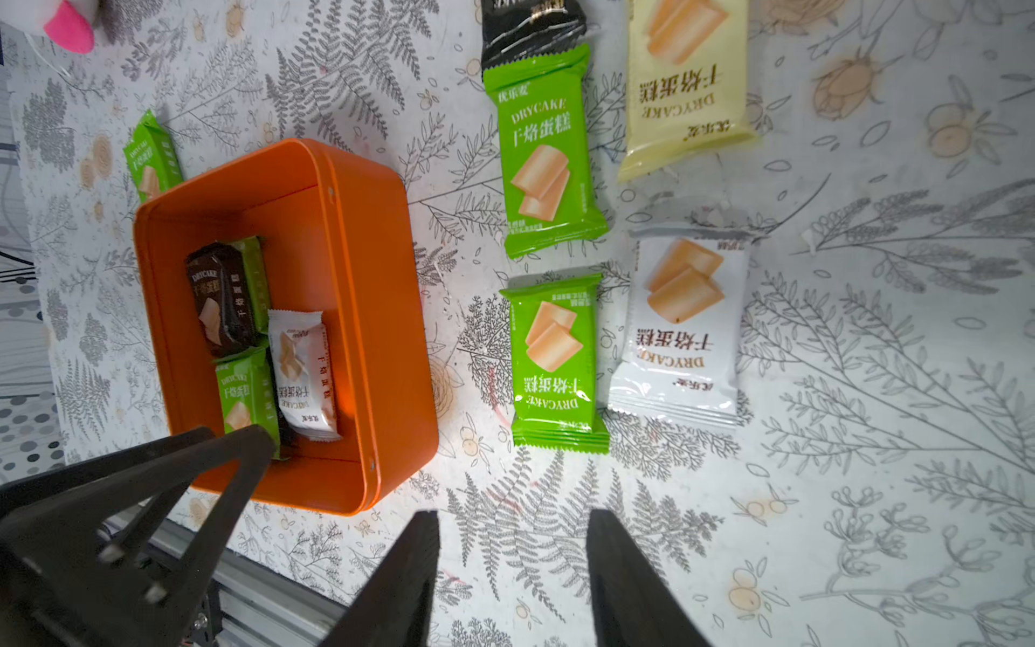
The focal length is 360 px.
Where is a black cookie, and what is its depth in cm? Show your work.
Pixel: (532, 28)
Opposite edges: (482, 35), (584, 35)
Span in the image = 584 − 482 = 102 px
True span ≈ 4.9 cm
Depth = focal length × true span / span in the image = 360 × 4.9 / 102 = 17.3 cm
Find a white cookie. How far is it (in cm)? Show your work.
Pixel: (680, 325)
Opposite edges: (669, 423), (698, 226)
Span in the image = √((698 − 669)² + (423 − 226)²) = 199 px
True span ≈ 8.2 cm
Depth = focal length × true span / span in the image = 360 × 8.2 / 199 = 14.8 cm
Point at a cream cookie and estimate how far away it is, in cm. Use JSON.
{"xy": [685, 84], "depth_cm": 14.5}
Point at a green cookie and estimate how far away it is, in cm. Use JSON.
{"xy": [558, 358], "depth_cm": 17.8}
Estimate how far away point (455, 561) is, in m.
0.239
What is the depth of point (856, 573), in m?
0.153
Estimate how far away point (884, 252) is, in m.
0.137
